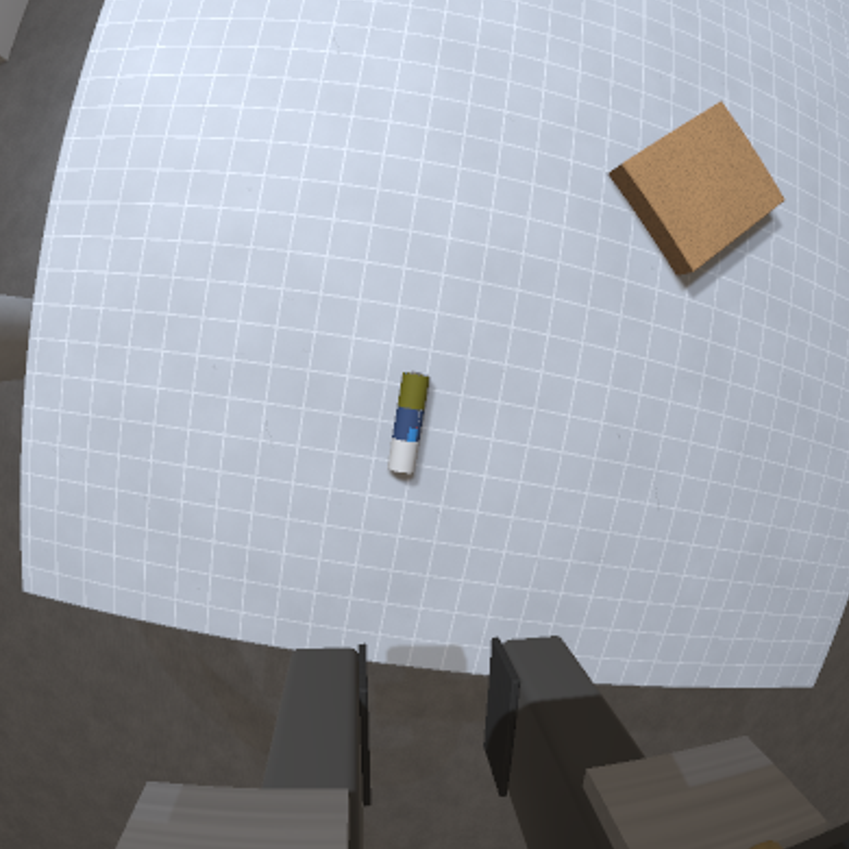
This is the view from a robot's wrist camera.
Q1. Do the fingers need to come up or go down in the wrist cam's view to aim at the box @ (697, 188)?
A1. up

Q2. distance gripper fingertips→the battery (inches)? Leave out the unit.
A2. 11.5

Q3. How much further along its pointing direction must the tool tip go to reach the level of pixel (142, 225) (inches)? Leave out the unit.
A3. 12.2

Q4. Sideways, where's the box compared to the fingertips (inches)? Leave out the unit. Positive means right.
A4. 9.0

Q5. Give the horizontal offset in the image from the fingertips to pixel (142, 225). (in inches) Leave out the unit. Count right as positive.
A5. -6.4

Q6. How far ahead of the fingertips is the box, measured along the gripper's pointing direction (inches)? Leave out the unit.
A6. 10.8

